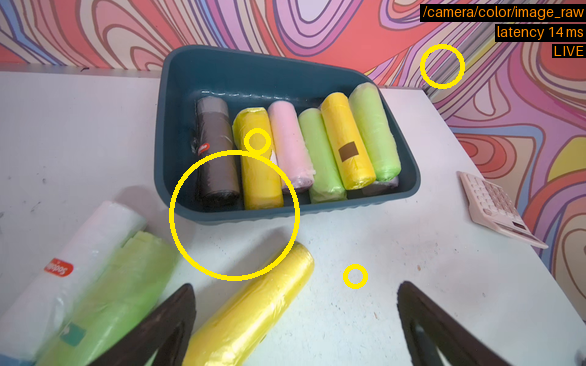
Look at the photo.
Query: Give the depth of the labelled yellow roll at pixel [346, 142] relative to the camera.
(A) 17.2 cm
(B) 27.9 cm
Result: (B)
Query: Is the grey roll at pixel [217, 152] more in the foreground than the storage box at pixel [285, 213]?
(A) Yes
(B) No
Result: (B)
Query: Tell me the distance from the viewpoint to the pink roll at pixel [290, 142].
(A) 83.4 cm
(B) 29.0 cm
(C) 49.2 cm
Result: (B)
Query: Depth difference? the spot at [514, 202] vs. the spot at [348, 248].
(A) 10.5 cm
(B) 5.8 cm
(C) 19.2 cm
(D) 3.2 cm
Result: (C)
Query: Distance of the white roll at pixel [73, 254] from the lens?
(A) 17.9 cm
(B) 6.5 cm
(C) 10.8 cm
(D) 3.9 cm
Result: (A)
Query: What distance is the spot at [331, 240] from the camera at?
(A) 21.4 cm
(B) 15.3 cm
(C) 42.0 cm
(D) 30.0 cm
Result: (D)
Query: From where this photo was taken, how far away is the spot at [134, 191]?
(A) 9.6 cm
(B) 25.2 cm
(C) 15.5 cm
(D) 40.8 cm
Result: (B)
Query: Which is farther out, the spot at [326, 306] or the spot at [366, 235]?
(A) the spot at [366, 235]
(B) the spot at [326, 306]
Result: (A)
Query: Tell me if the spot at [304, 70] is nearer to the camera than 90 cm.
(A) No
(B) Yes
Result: (B)
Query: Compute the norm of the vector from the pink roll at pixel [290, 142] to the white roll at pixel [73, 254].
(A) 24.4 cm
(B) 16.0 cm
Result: (A)
